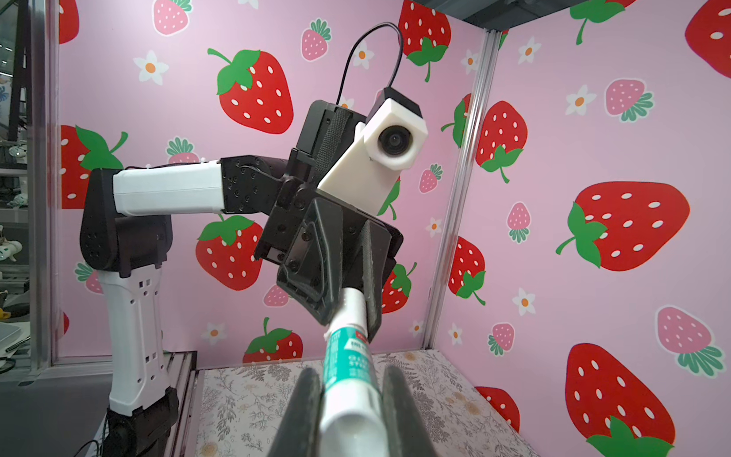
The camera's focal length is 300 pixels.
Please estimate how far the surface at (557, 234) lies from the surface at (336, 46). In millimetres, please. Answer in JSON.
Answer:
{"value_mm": 663}
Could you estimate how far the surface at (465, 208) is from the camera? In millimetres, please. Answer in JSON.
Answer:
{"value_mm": 949}
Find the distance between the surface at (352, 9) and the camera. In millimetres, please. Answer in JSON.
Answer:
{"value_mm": 714}
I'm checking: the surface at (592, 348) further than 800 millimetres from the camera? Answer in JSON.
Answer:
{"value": false}
